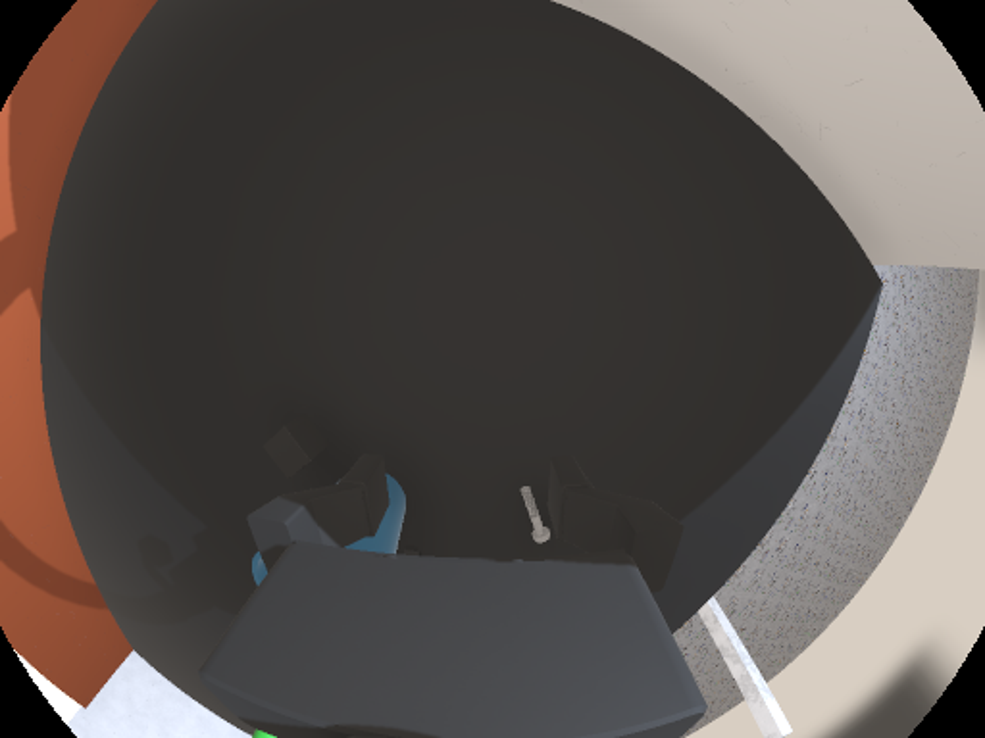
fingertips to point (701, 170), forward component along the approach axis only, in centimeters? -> 4.8 cm
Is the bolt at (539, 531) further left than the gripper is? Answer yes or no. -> no
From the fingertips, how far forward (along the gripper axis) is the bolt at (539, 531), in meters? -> 0.047 m
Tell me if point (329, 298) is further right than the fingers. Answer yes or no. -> no
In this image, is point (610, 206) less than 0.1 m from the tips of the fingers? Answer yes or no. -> no
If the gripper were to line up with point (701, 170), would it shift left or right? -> right
